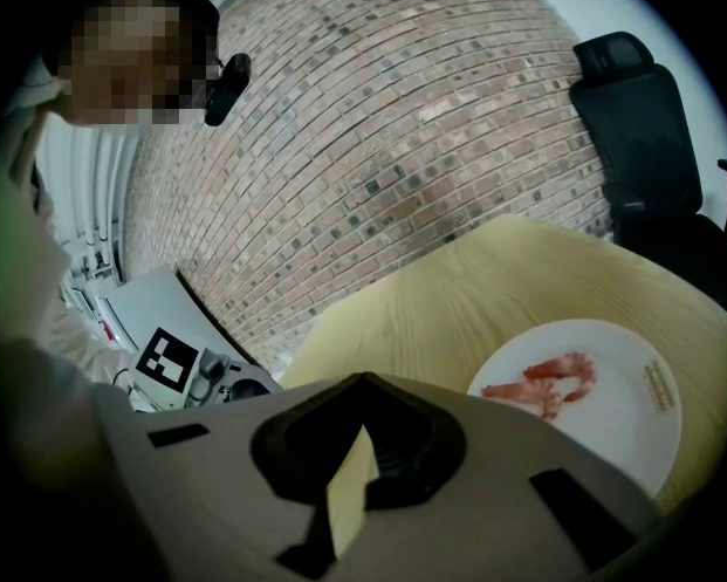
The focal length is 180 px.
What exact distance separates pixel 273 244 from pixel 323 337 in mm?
544

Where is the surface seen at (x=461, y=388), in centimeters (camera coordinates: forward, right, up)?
(13.6, 8.8, -8.8)

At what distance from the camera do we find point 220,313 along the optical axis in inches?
41.26

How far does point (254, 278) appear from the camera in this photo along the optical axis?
0.835 metres

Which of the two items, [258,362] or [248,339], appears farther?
[258,362]

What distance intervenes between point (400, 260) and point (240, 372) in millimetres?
609

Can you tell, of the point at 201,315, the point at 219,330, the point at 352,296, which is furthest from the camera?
the point at 219,330

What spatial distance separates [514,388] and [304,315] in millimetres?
899

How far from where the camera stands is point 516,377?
0.345 feet

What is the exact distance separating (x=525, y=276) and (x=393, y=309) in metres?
0.218

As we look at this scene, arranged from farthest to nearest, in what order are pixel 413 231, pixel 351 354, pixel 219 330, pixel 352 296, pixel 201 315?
pixel 219 330, pixel 201 315, pixel 413 231, pixel 352 296, pixel 351 354

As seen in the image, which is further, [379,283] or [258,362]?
[258,362]

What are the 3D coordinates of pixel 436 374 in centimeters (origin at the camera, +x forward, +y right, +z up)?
(16.6, 7.5, -8.6)

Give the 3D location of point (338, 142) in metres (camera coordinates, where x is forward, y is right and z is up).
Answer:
(0.492, -0.084, 0.510)

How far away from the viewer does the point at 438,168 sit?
486 millimetres

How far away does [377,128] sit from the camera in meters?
0.453

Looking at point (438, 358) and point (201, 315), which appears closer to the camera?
point (438, 358)

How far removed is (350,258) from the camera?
2.294 ft

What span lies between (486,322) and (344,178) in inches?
23.99

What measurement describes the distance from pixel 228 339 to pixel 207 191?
1.063 m

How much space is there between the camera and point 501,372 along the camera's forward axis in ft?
0.379

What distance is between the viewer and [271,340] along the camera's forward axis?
106.0 cm

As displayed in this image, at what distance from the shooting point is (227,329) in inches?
44.14
